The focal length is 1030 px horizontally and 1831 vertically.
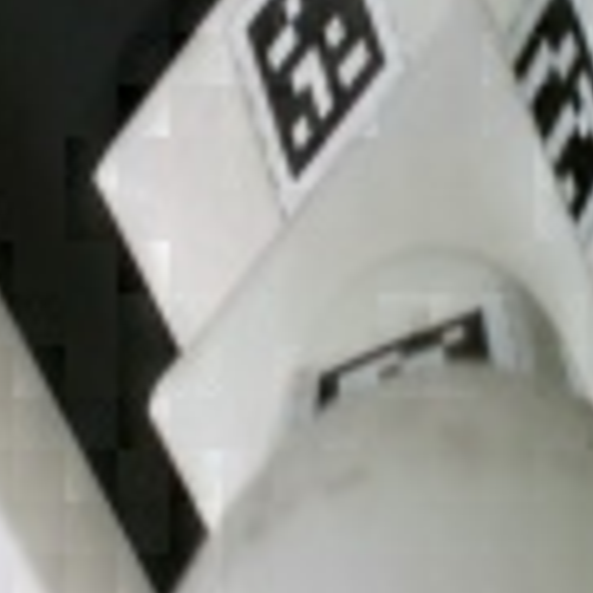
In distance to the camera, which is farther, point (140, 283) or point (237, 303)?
point (140, 283)

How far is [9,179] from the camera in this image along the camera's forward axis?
0.672ft

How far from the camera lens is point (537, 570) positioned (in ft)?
0.209

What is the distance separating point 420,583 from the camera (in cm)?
6.4

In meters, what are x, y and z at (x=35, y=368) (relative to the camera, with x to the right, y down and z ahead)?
(-0.052, 0.008, 0.211)

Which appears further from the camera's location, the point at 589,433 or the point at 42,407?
the point at 42,407

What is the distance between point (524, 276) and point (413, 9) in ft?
0.148

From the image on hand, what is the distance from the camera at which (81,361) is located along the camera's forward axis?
0.211 m

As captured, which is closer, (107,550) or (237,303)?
(237,303)

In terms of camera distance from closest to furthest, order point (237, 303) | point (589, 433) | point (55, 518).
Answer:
point (589, 433) < point (237, 303) < point (55, 518)

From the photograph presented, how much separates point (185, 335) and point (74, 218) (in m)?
0.028

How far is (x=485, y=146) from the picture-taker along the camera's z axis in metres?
0.132

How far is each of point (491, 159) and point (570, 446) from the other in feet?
0.214

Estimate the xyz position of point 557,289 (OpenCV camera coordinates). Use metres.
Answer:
(0.035, -0.001, 0.136)

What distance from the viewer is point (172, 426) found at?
0.469 feet

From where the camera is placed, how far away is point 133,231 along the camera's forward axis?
194 mm

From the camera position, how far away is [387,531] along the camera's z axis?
6.6 centimetres

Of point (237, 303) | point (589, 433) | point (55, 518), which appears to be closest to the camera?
point (589, 433)

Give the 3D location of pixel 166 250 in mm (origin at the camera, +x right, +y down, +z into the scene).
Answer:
(-24, -5, 192)

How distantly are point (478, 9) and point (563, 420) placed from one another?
6.4 centimetres

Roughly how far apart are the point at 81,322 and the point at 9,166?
0.022m

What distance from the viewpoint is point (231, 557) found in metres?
0.072
